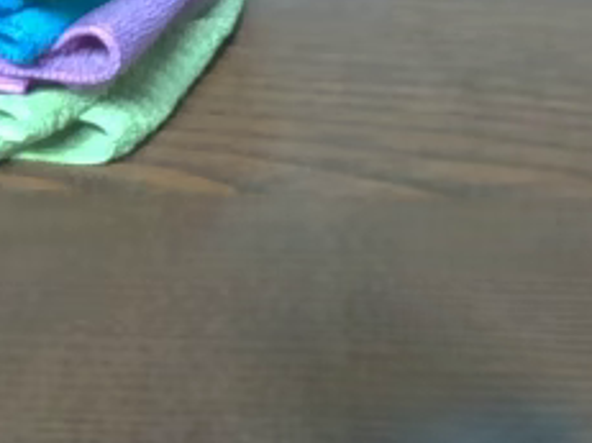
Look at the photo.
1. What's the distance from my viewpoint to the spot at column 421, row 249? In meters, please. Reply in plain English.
Seen from the camera, the spot at column 421, row 249 lies at a depth of 0.296 m.
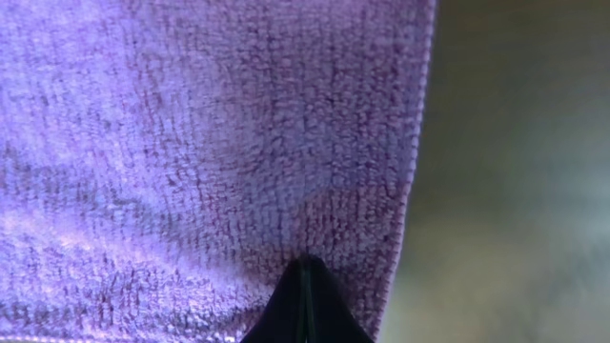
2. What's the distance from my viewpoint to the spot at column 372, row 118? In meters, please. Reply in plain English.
Seen from the camera, the spot at column 372, row 118 lies at a depth of 0.082 m.
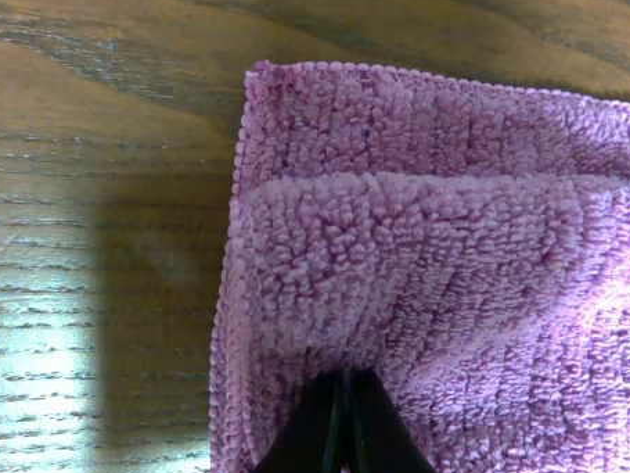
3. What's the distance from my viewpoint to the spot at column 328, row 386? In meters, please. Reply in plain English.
Seen from the camera, the spot at column 328, row 386 lies at a depth of 0.083 m.
